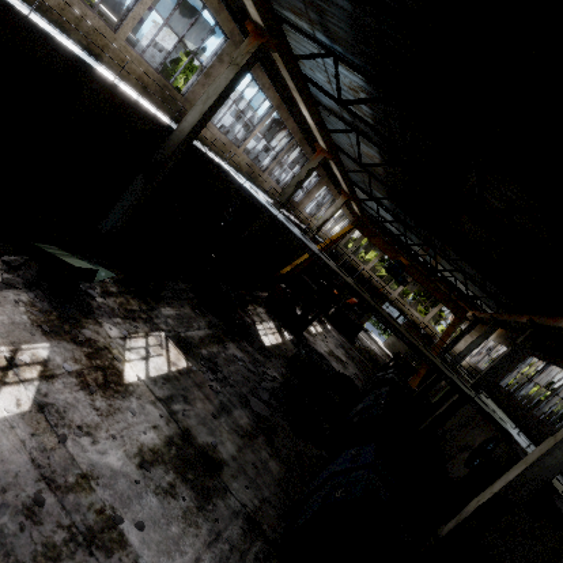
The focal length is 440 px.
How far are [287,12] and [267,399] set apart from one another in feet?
43.1

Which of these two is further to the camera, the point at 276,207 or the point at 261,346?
the point at 276,207

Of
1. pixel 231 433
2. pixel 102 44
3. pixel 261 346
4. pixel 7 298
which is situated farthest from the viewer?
pixel 261 346

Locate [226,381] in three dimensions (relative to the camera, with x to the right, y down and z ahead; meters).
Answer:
(-1.58, 2.75, 11.92)

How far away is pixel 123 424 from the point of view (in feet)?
24.3

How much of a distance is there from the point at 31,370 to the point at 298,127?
2080 cm

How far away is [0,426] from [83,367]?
88.9 inches

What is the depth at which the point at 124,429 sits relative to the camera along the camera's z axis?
7.35 metres

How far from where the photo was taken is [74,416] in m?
6.67

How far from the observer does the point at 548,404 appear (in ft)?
69.4

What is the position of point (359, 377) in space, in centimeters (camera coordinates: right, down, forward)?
(434, 554, 2579)

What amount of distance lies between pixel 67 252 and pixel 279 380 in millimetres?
8289

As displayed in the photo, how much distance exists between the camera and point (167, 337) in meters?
11.3

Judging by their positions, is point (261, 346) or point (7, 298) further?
point (261, 346)

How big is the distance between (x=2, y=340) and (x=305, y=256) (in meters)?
24.6

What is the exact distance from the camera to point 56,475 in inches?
222

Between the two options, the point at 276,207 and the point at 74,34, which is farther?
the point at 276,207

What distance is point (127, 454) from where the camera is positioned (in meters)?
6.93

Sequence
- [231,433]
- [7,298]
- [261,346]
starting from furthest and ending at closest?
[261,346], [231,433], [7,298]

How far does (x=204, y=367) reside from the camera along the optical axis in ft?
37.9

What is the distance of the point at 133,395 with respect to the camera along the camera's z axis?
8.29 m

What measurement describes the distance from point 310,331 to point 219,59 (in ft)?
51.0

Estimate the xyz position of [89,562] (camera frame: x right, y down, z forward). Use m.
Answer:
(-2.34, 3.38, 5.09)
